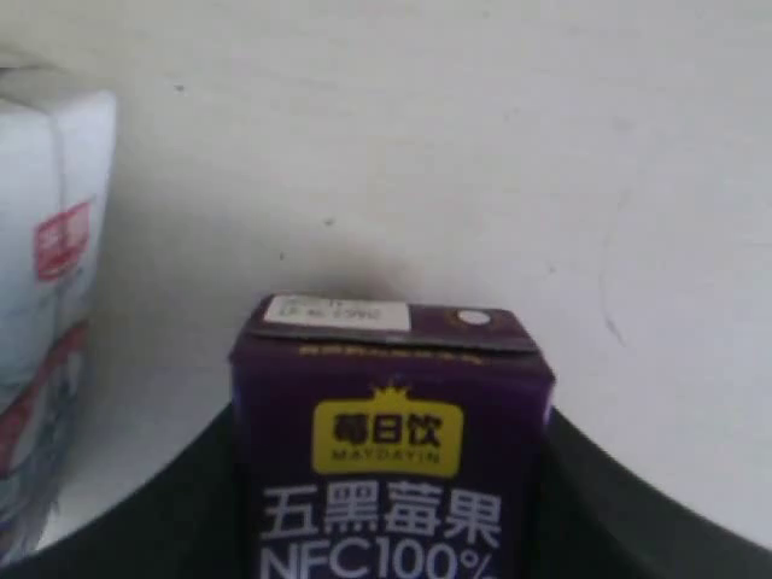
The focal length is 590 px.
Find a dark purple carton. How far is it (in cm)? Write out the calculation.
Pixel: (392, 472)
Endpoints: (237, 436), (541, 436)
Size in pixels = 541 - 237 = 304 px
Physical size ≈ 4.4 cm
Distance from the camera = focal length × physical size / size in pixels = 590 × 4.4 / 304 = 8.5 cm
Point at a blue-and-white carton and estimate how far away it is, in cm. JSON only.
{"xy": [48, 303], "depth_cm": 9.4}
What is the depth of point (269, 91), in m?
0.111
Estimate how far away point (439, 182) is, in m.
0.117
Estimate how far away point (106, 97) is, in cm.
10.7
